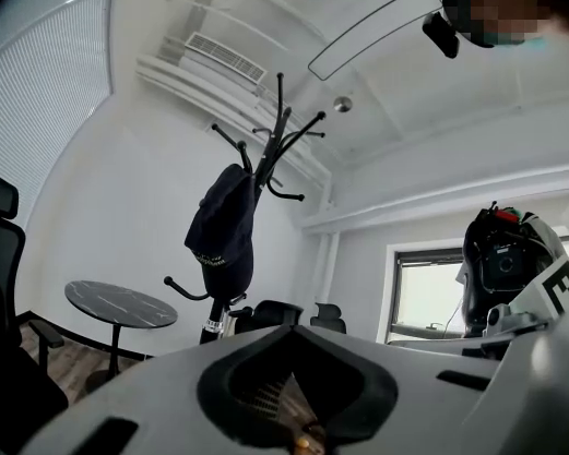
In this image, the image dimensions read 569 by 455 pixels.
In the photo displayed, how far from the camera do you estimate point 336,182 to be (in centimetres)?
251.3

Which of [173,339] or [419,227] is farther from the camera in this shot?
[419,227]

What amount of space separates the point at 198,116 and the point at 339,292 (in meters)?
2.872

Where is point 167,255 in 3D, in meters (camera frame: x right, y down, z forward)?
(-1.125, 0.250, 1.388)

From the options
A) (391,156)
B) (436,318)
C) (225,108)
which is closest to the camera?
(436,318)

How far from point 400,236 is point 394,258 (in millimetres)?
288

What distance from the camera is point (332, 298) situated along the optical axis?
1840 millimetres

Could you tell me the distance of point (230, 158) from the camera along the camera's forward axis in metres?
2.010

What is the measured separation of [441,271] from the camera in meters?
1.338

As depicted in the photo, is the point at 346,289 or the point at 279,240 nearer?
the point at 346,289

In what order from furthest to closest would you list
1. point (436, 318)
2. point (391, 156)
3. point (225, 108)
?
point (391, 156)
point (225, 108)
point (436, 318)

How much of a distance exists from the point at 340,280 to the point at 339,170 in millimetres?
1738

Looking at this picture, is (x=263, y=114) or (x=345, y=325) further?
(x=263, y=114)

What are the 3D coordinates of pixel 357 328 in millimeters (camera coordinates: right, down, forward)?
(786, 1078, 1475)

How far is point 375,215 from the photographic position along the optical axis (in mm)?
1618

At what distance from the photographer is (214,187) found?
28.3 cm

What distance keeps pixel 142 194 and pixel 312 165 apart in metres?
2.084

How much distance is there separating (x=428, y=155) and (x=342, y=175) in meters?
1.258

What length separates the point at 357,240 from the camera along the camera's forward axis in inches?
78.27

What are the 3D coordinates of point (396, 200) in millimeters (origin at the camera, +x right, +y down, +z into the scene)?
(1077, -284, 1405)

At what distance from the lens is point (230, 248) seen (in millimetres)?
286

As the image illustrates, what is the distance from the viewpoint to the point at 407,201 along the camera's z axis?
1352 mm

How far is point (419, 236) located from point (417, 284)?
549 millimetres
